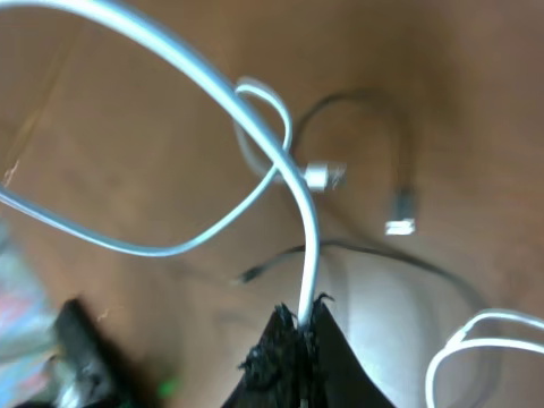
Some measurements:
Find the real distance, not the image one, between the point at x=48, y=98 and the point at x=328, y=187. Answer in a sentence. The actual distance between the point at x=48, y=98 and the point at x=328, y=187 is close to 0.633 m.
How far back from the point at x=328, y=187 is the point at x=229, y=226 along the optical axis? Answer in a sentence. Seen from the camera, the point at x=229, y=226 lies further off than the point at x=328, y=187 by about 0.065 m.
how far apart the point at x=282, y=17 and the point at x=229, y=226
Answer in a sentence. The segment joining the point at x=282, y=17 and the point at x=229, y=226 has a length of 0.268 m.
